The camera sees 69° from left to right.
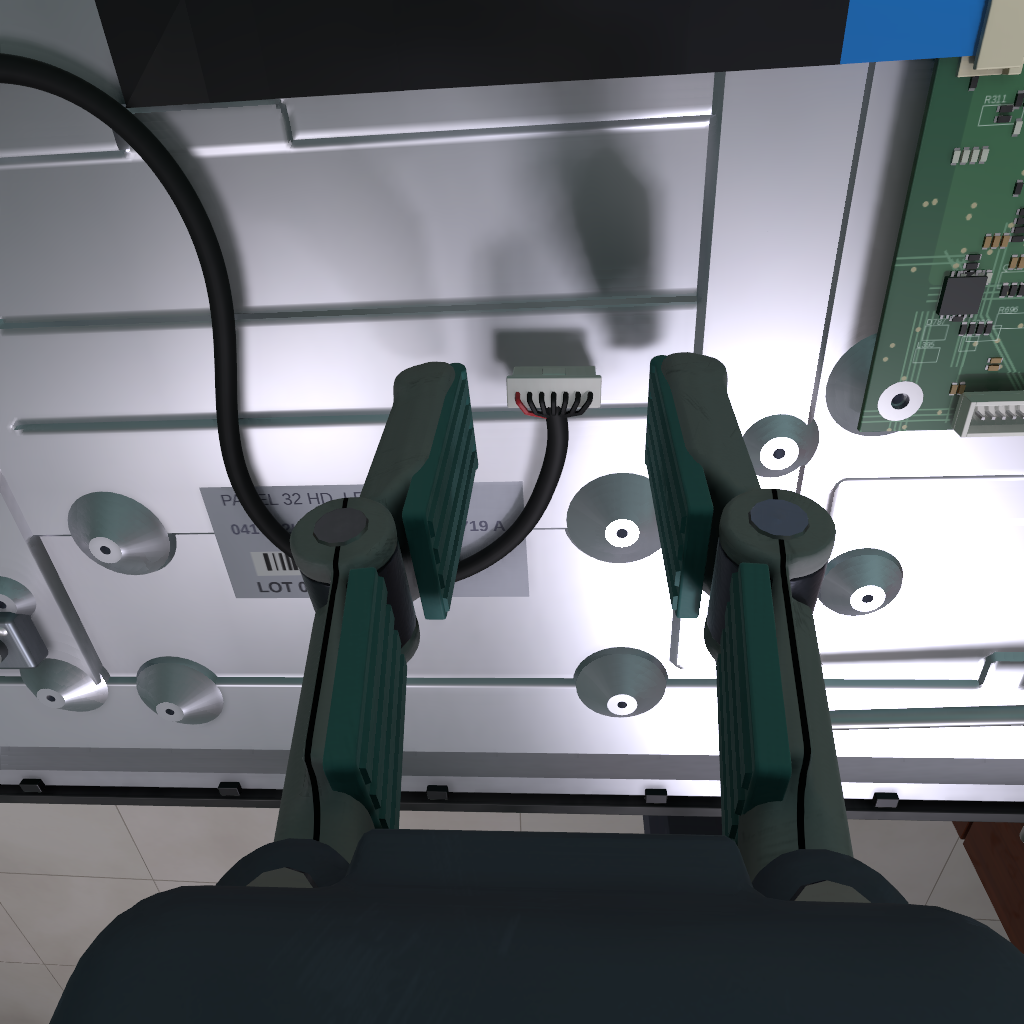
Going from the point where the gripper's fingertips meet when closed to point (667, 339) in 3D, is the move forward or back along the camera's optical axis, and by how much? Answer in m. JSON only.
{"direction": "forward", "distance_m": 0.023}

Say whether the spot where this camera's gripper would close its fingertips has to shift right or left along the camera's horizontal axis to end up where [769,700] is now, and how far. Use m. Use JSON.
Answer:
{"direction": "right", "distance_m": 0.019}

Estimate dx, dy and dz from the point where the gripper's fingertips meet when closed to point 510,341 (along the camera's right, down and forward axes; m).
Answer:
(-0.009, -0.027, 0.026)

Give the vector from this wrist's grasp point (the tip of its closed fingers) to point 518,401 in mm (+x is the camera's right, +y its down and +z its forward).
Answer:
(-7, -13, 21)

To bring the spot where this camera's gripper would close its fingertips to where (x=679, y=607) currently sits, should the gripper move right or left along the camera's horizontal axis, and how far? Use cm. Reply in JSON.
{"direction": "right", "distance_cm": 1.8}

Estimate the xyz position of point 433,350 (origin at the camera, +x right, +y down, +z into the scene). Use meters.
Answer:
(-0.017, -0.036, 0.164)

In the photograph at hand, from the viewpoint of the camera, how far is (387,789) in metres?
0.090

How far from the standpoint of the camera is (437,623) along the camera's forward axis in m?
0.210

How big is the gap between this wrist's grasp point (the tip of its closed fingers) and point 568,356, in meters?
0.036

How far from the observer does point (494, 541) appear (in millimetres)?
188

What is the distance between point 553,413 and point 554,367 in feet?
0.038

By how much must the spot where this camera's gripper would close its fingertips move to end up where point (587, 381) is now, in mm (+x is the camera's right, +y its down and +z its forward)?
(7, -17, 20)

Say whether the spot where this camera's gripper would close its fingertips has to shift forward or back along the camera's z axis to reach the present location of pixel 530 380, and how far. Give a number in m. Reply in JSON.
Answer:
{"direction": "forward", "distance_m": 0.020}

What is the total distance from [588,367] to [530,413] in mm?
17

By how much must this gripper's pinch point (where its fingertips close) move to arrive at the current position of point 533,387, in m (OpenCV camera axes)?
(-0.004, -0.016, 0.021)

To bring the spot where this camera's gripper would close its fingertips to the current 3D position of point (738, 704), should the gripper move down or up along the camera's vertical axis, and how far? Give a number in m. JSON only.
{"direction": "down", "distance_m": 0.032}

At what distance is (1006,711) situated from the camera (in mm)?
195

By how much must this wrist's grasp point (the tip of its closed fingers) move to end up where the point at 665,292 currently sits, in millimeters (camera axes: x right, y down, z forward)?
(24, -36, 20)

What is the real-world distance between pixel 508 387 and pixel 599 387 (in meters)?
0.019

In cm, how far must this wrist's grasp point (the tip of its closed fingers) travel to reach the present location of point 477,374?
4.0
